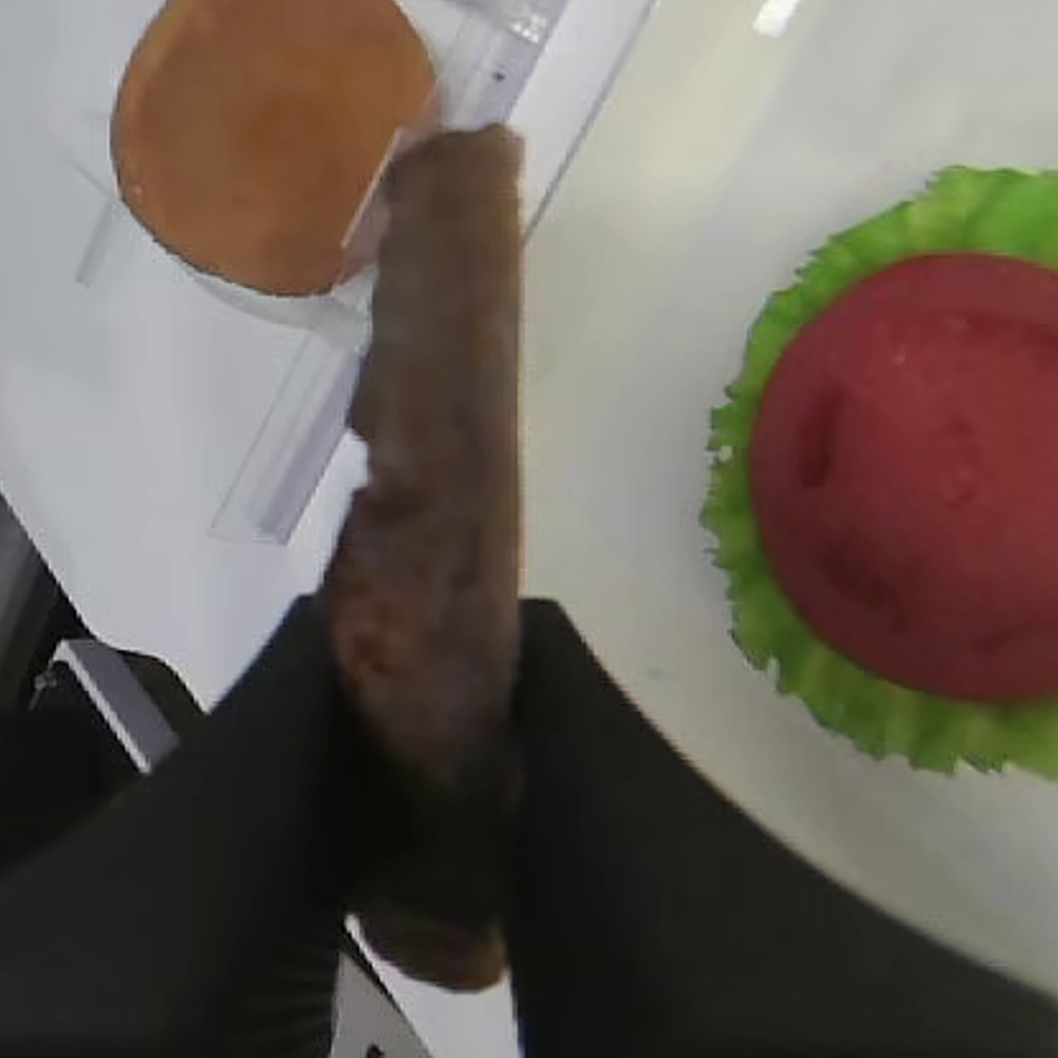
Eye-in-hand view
Before I go further, how long is the patty located at (442, 421)? (Unit: cm) No need to be exact. Write numbers in words.
seven centimetres

teleop here, will the patty located at (442, 421) fit between the pads at 2.8 centimetres open?
yes

I'd like the distance from the camera to the patty located at (442, 421). (Unit: cm) No need to be exact. Write numbers in words.
ten centimetres

